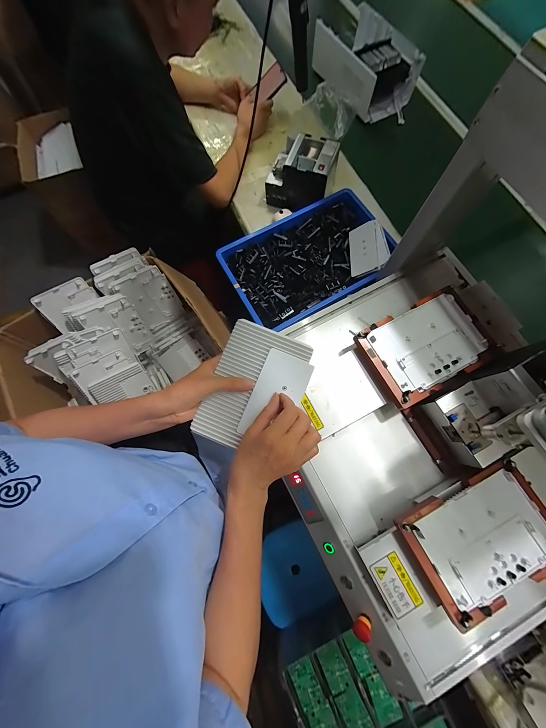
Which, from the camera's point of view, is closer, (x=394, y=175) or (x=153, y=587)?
(x=153, y=587)

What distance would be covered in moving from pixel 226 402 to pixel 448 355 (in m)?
0.404

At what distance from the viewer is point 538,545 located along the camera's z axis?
389mm

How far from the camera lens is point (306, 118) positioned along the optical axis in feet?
2.388

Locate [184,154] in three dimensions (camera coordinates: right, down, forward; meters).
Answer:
(-0.282, -0.668, 0.823)

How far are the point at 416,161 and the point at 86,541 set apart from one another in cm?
144.7

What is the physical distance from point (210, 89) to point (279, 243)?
0.783 m

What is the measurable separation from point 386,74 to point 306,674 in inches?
70.38

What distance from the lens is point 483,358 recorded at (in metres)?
0.466

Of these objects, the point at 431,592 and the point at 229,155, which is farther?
the point at 229,155

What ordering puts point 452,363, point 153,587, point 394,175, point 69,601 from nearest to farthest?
1. point 69,601
2. point 153,587
3. point 452,363
4. point 394,175

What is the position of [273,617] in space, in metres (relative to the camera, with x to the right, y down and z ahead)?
(0.002, 0.753, 0.766)

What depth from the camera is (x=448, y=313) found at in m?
0.486

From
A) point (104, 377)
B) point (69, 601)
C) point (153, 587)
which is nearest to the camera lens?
point (69, 601)

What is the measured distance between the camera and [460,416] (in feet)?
1.407

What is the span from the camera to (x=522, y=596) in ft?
1.418

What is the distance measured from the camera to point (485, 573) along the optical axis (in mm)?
386

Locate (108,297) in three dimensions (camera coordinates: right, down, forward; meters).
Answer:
(-0.427, -0.173, 0.670)

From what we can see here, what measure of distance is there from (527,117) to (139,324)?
2.742 ft

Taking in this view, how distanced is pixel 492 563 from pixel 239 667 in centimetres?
38.4

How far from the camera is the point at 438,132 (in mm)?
950

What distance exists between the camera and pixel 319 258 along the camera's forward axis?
2.379ft

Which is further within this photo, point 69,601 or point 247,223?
point 247,223
